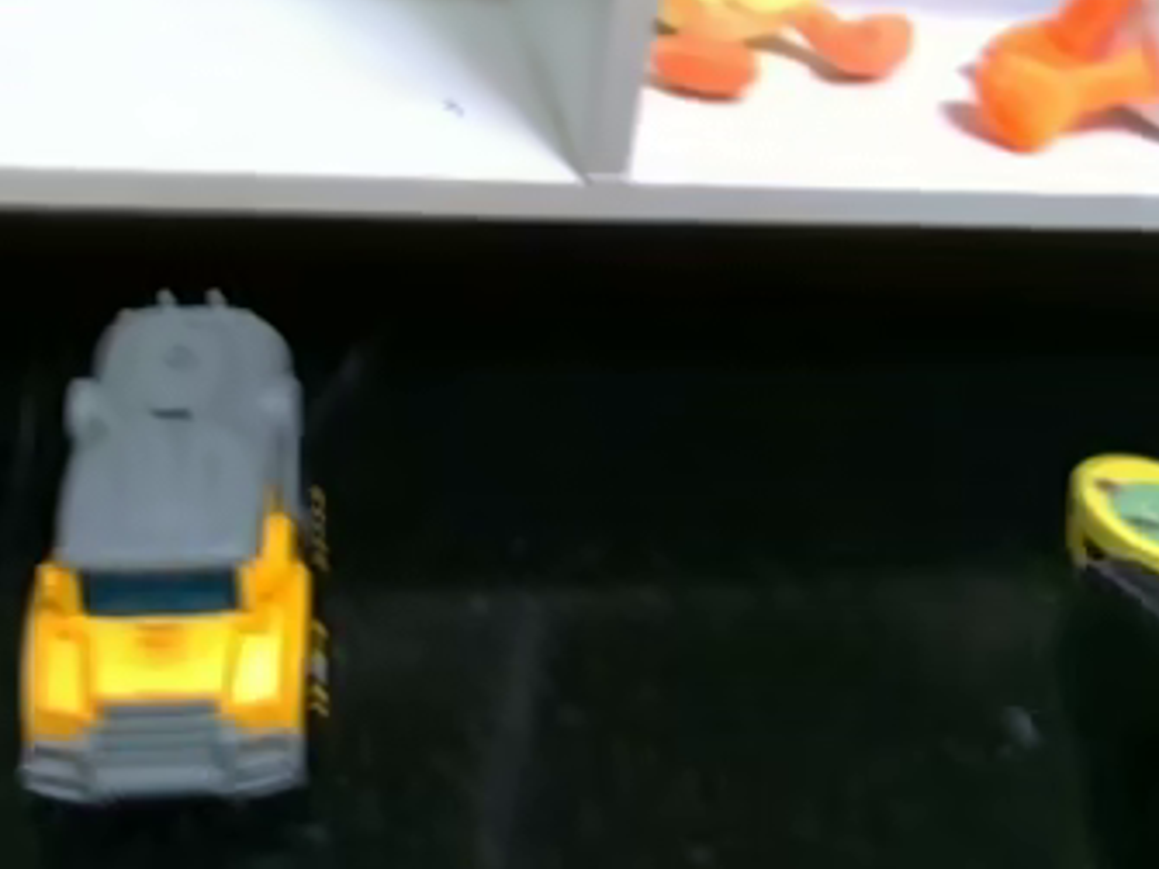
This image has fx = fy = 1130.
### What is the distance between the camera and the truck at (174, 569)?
approximately 22.5 centimetres

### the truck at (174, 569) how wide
approximately 5.4 centimetres

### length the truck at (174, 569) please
approximately 10.8 centimetres

